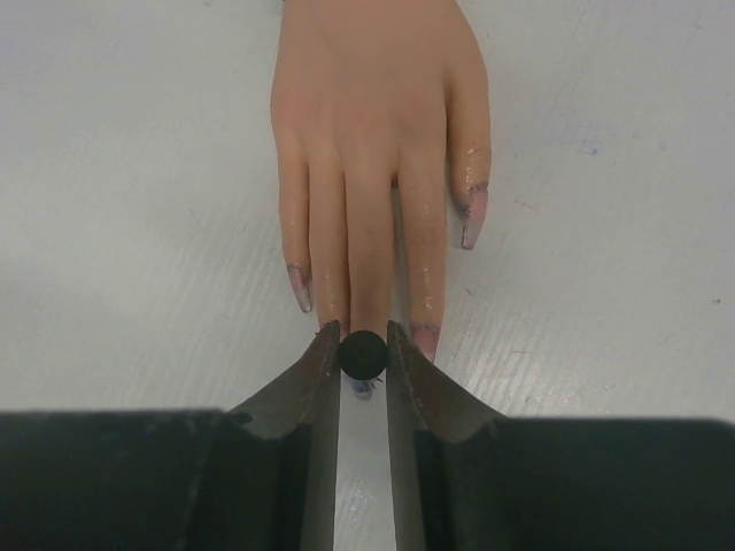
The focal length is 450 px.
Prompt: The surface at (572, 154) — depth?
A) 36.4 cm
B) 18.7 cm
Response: B

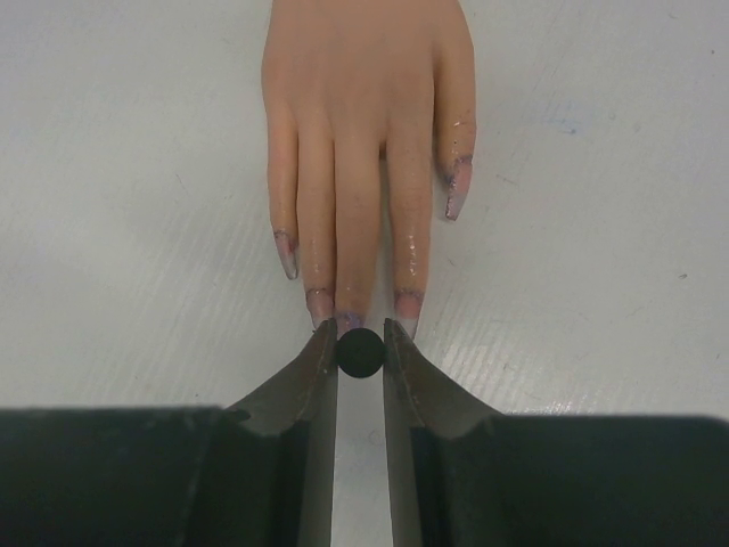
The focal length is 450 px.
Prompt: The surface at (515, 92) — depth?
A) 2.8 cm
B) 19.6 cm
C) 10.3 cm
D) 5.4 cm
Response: B

